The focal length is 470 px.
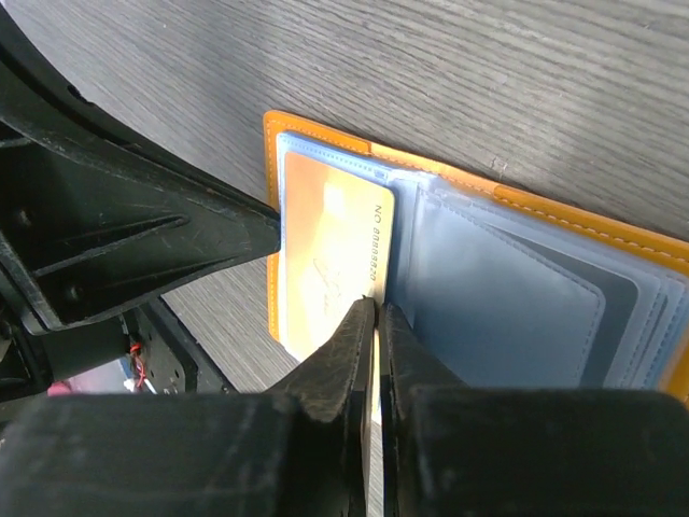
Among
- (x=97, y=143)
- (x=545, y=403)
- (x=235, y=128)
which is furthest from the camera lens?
(x=235, y=128)

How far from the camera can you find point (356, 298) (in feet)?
0.473

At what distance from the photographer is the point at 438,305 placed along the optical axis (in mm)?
135

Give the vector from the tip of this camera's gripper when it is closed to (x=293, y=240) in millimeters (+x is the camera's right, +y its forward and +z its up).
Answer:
(-29, 28, 24)

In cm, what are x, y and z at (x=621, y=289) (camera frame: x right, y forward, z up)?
(6.0, 9.6, -0.7)

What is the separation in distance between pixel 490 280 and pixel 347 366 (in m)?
0.050

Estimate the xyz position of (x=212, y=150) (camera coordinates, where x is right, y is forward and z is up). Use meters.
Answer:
(-0.061, 0.223, 0.051)

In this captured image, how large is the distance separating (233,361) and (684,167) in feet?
0.797

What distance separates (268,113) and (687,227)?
138 millimetres

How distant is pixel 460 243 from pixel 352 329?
0.124 ft

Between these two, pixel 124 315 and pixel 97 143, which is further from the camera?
pixel 124 315

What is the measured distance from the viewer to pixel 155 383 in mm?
366

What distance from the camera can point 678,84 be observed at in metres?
0.083

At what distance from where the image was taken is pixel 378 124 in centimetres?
14.2

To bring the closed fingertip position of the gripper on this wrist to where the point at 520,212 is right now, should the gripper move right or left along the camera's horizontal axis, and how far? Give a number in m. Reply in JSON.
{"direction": "right", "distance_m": 0.034}

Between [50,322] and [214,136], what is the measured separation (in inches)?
4.09

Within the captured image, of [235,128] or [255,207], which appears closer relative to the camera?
[255,207]

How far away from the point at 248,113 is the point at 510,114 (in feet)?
0.386

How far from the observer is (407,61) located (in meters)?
0.128

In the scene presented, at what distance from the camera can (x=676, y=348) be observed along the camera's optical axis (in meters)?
0.091

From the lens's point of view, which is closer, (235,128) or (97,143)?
(97,143)

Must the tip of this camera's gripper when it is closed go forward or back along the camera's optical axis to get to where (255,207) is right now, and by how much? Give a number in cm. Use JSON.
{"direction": "forward", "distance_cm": 2.9}

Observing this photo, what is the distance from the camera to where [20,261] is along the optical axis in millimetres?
145

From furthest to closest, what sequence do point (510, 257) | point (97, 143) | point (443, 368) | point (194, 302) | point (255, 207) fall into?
point (194, 302), point (255, 207), point (97, 143), point (510, 257), point (443, 368)

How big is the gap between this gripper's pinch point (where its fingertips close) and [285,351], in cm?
8.8

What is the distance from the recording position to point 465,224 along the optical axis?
12.2 centimetres

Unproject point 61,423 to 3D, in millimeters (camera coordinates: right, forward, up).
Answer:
(-20, 34, -12)
